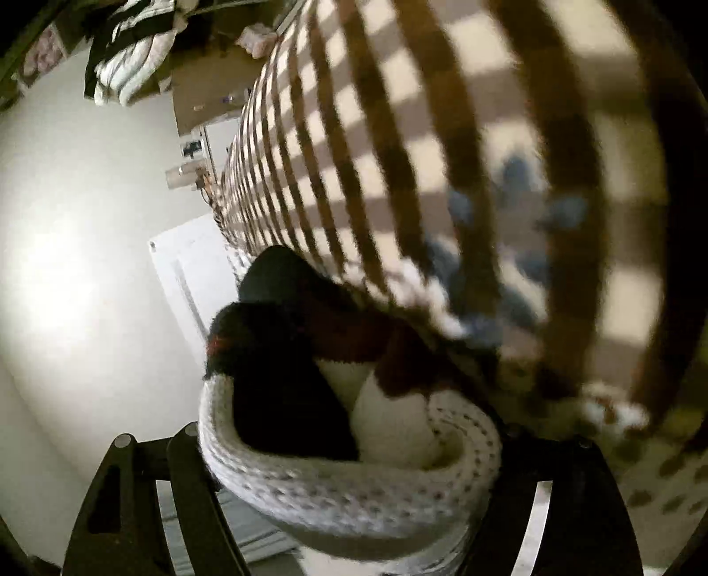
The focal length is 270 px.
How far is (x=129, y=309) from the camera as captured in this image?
4.400ft

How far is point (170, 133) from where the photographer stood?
4.057ft

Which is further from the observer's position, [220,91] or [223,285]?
[223,285]

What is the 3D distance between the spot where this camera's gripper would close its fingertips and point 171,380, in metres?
1.981

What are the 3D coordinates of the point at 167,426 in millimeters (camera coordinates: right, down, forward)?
(-1425, 982, 1565)

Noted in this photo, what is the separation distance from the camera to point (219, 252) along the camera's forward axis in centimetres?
150.8

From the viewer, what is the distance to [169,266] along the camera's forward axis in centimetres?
138.4

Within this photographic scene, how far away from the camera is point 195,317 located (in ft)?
4.959

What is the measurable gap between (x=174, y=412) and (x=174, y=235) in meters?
1.278

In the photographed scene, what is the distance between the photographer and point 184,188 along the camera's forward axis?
4.499 ft

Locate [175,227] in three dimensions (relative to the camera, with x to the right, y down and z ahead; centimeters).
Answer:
(-110.6, -45.2, 139.5)

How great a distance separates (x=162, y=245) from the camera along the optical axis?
52.71 inches

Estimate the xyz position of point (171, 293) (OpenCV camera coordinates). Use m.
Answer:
(-1.128, -0.033, 1.424)

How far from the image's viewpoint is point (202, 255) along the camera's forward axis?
145.8cm

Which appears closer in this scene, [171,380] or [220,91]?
[220,91]

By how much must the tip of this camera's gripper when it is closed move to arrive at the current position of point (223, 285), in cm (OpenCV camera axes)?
(-80.3, -12.1, 141.9)

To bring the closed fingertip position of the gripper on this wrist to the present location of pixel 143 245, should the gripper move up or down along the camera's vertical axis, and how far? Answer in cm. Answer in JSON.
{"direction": "up", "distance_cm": 37.5}

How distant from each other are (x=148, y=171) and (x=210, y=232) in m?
0.654

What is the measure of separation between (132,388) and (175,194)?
1.405 m

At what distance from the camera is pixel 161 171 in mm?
1273

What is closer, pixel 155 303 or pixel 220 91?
pixel 220 91

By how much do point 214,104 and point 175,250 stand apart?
2.949 ft

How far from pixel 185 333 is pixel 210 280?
39.7 centimetres

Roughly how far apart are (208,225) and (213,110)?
2.319 ft
